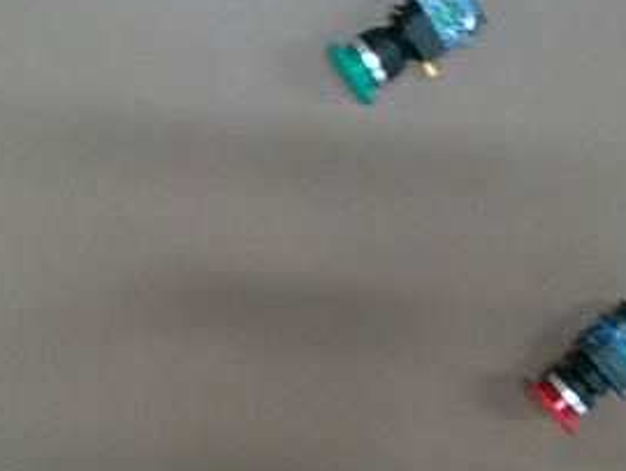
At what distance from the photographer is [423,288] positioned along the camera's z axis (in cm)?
52.7

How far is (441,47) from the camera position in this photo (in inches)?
18.30

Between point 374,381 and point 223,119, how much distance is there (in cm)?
18.0

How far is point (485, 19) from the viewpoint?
1.599ft

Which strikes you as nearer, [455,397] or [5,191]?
[5,191]

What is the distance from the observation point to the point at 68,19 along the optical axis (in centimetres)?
48.1

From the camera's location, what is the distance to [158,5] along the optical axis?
481mm

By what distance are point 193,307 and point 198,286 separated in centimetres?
1.3

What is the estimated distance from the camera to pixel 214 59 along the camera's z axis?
0.489 metres

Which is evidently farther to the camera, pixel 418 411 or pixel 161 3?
pixel 418 411

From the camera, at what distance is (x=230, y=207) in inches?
20.13

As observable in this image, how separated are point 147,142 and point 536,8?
227mm

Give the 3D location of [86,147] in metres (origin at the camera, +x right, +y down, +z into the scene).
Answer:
(-0.127, -0.050, 0.500)

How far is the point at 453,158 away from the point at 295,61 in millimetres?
104

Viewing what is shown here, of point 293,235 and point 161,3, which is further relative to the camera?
point 293,235

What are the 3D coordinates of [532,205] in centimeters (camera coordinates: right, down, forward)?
(12.5, -1.8, 51.6)

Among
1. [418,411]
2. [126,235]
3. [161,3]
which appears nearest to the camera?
[161,3]

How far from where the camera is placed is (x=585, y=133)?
506 millimetres

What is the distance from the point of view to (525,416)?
55.0 cm

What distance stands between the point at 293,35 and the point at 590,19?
0.163 m

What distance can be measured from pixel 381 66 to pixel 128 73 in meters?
0.139

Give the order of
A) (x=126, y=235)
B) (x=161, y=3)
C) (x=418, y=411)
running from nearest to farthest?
(x=161, y=3), (x=126, y=235), (x=418, y=411)

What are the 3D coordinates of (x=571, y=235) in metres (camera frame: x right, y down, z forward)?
(0.149, 0.000, 0.521)
